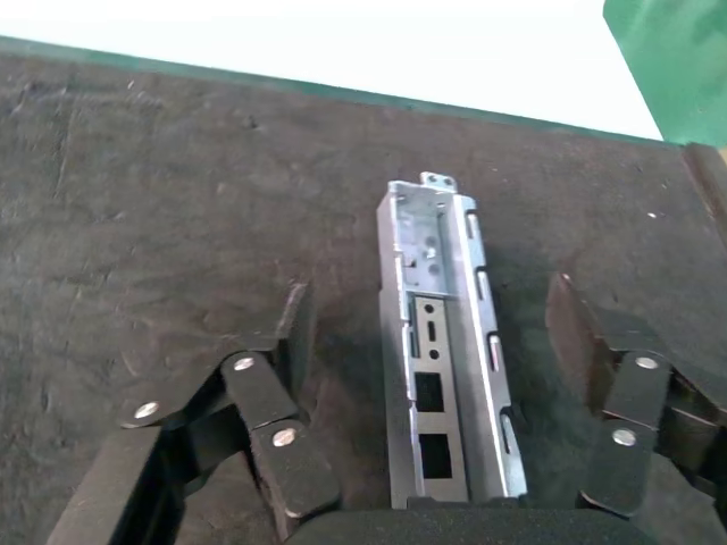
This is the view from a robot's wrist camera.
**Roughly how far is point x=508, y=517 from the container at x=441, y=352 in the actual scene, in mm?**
102 millimetres

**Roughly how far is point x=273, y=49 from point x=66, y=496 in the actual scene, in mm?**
244 millimetres

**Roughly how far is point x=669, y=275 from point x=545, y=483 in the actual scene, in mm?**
142 millimetres

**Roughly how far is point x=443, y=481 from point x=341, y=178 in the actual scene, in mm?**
127 millimetres

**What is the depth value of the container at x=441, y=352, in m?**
0.171 metres

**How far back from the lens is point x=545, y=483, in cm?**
17.2 centimetres

